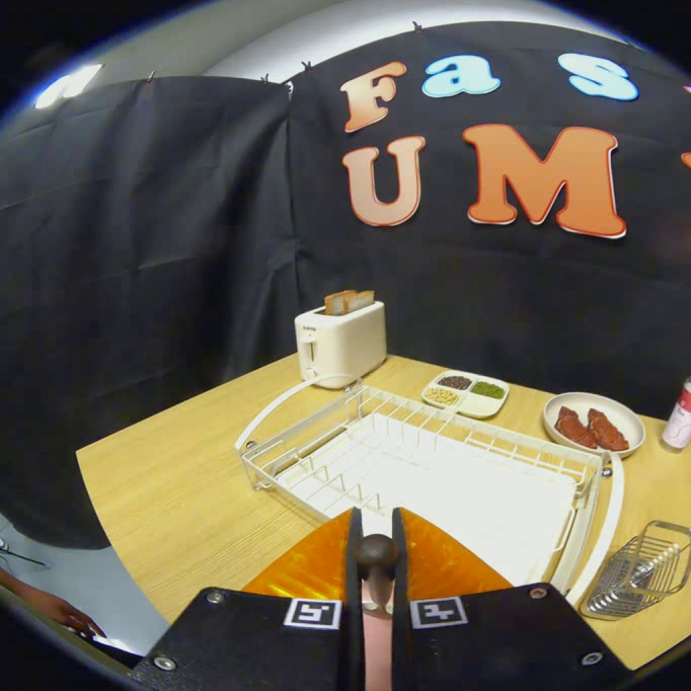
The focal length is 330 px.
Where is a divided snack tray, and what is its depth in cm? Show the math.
Location: (466, 391)
Edges: (427, 385), (504, 403)
Span in pixels = √((504 − 427)² + (403 − 385)²) = 79 px
Real span ≈ 15.2 cm
Distance from the camera = focal length × real span / span in pixels = 330 × 15.2 / 79 = 63.5 cm
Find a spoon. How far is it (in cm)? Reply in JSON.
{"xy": [376, 557], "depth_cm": 9.2}
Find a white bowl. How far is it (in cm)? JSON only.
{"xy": [594, 424], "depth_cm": 47.7}
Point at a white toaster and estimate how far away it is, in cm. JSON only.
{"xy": [339, 340], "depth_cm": 59.1}
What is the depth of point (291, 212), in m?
0.921
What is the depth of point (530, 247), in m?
0.585
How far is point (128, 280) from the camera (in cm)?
68.3
